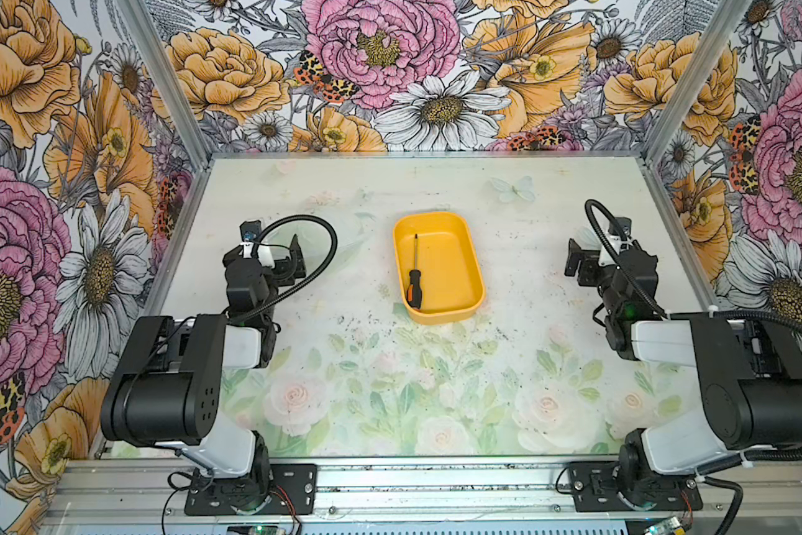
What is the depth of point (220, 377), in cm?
51.3
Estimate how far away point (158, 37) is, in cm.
100.8
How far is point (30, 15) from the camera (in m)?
0.705
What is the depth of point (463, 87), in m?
1.121
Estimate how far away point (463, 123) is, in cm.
121.0
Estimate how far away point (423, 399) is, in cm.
85.0
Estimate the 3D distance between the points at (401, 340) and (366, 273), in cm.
16.9
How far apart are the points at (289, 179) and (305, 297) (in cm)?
33.5
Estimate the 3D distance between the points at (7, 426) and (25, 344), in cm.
11.0
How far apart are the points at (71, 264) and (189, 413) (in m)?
0.500
